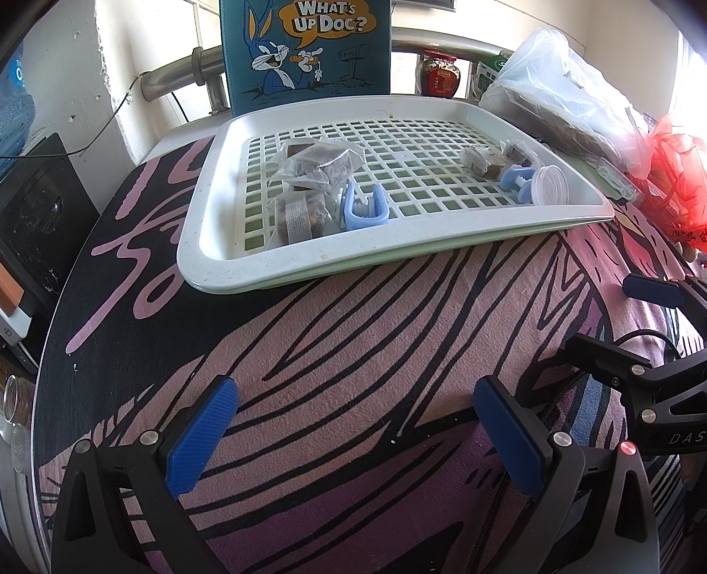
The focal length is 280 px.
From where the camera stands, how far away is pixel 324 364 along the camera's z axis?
0.390 ft

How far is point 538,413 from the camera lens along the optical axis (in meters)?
0.099

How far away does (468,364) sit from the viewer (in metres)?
0.117

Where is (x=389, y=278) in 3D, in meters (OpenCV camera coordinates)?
(0.019, -0.005, 0.149)

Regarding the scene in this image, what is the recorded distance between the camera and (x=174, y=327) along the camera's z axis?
12.9 cm

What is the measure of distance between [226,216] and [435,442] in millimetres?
165

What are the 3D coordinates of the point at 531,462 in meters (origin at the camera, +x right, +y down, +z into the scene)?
(0.049, 0.047, 0.054)

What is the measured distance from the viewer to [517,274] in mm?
152

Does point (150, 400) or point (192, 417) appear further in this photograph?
point (150, 400)

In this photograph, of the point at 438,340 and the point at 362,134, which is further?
the point at 362,134

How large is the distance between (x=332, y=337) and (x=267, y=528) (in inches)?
3.56

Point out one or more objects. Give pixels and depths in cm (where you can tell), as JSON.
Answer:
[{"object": "round clear lidded cup", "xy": [549, 186]}, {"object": "light blue clip", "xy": [365, 207], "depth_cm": 14.1}, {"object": "blue cartoon sign", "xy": [306, 46]}, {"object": "white slotted tray", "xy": [225, 270], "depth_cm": 10.6}]

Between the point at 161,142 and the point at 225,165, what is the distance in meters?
0.326

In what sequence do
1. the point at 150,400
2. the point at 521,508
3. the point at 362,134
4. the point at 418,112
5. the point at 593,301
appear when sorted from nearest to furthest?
the point at 521,508
the point at 150,400
the point at 593,301
the point at 362,134
the point at 418,112

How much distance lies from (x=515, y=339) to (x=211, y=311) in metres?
0.159

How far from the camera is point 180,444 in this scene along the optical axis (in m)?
0.060

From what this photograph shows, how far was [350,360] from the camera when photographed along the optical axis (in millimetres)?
120

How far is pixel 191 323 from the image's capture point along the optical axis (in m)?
0.131
